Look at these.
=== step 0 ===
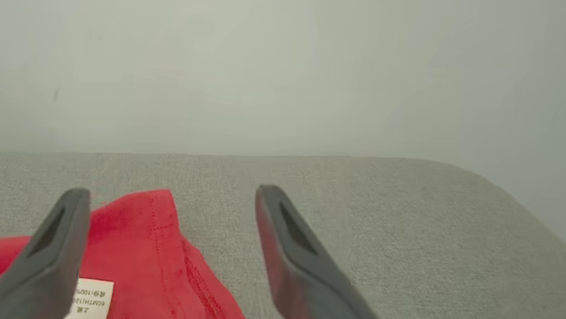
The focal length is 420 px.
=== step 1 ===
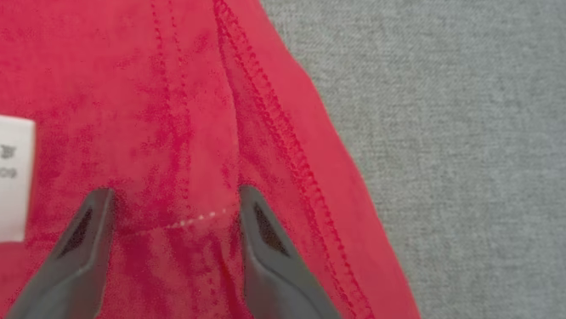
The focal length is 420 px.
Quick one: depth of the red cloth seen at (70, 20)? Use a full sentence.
The distance from the camera to the red cloth seen at (70, 20) is 11.4 cm.
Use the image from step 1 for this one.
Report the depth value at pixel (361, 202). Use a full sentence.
The z-distance from the camera to pixel (361, 202) is 11.6 cm.
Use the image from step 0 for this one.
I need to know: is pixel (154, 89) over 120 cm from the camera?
No.
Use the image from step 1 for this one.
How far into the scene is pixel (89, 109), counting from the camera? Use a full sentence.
The camera is separated from pixel (89, 109) by 10.9 cm.
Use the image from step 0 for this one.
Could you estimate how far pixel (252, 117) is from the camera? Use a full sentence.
Looking through the camera, pixel (252, 117) is about 56.5 cm away.
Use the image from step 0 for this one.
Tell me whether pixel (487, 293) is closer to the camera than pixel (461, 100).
Yes.
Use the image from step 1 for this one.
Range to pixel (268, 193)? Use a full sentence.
In camera coordinates, pixel (268, 193) has a depth of 11.5 cm.
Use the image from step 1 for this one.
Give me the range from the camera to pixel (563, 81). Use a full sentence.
From where the picture was taken, pixel (563, 81) is about 14.8 cm away.
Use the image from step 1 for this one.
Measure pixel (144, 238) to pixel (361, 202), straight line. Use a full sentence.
The 3D distance between pixel (144, 238) and pixel (361, 202) comes to 5.8 cm.
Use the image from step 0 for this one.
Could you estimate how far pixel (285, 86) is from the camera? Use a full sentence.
Seen from the camera, pixel (285, 86) lies at a depth of 55.5 cm.
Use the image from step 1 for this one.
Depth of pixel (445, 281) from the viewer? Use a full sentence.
Pixel (445, 281) lies at roughly 11.9 cm from the camera.
